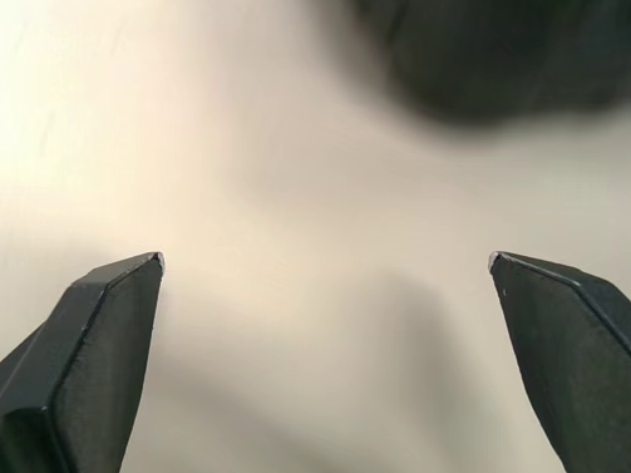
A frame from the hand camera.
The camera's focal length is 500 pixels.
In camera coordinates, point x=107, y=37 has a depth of 163 mm.
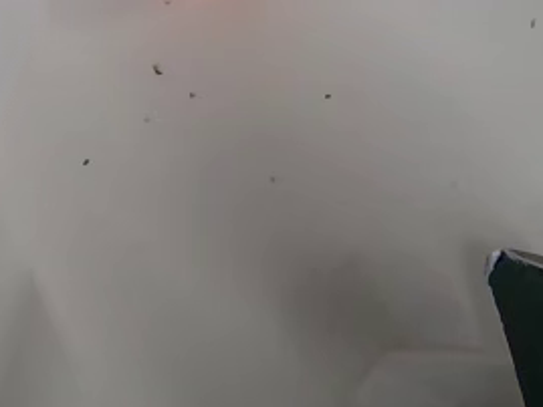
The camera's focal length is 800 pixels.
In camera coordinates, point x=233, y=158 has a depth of 126 mm.
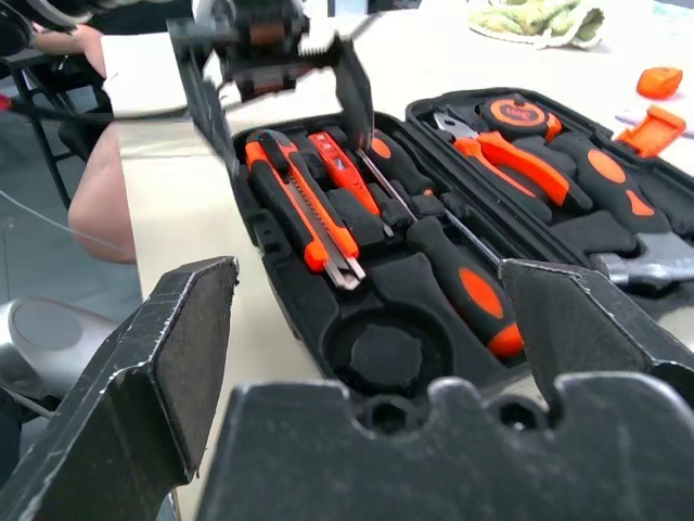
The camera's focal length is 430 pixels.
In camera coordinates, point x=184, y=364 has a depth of 67 mm.
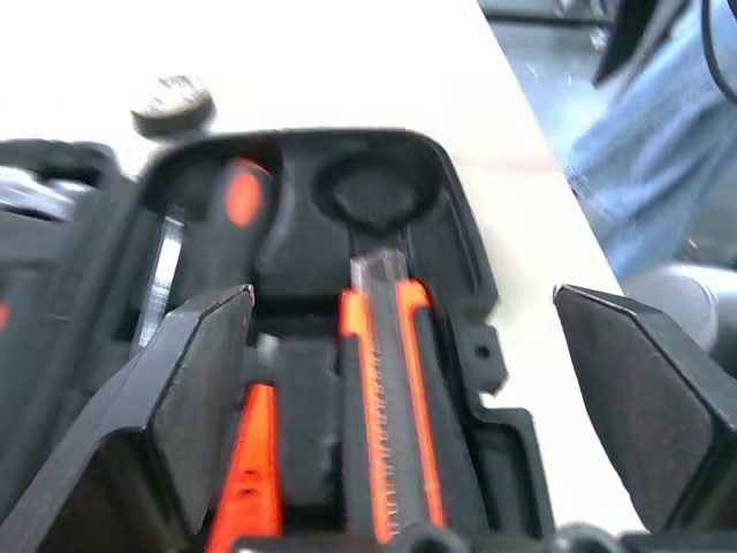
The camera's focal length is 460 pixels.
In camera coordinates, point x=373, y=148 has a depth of 208 mm.
